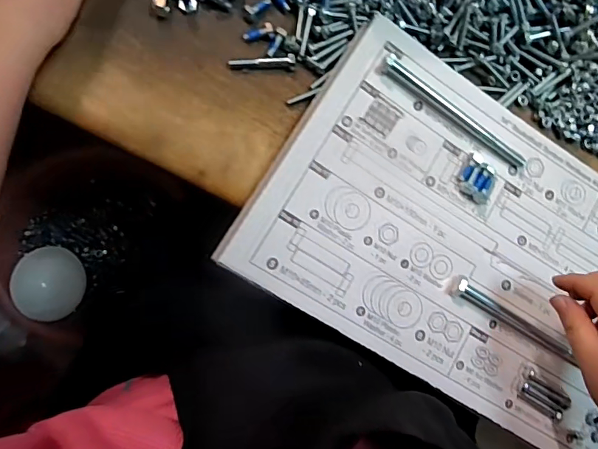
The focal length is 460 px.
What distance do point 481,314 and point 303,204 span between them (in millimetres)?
177

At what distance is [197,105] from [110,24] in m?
0.094

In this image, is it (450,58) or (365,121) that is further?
(450,58)

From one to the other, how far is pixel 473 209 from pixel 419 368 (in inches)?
5.54

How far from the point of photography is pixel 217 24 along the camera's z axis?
39.6 centimetres

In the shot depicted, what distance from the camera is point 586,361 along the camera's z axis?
0.291 metres

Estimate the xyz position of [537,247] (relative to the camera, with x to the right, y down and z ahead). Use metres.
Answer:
(0.212, 0.020, 0.379)

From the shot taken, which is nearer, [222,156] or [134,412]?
[134,412]

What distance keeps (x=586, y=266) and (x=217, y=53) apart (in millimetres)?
372

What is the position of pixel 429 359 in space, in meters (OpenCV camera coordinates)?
(0.109, 0.110, 0.365)

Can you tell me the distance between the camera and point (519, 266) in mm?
377

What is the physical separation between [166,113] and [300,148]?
11.6cm

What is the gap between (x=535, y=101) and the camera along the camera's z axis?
0.406 m

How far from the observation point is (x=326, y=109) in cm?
36.3

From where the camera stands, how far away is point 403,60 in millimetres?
372

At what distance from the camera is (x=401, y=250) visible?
36.9cm

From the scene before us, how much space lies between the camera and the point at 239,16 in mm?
397

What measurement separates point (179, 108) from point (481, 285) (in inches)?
11.48

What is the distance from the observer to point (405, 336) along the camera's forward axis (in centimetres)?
36.4

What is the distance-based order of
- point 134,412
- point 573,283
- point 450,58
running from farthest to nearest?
point 450,58 > point 573,283 > point 134,412

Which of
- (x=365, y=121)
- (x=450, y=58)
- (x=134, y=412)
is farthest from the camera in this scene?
(x=450, y=58)

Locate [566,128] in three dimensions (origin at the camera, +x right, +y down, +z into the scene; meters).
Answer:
(0.258, -0.092, 0.406)

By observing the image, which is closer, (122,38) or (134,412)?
(134,412)
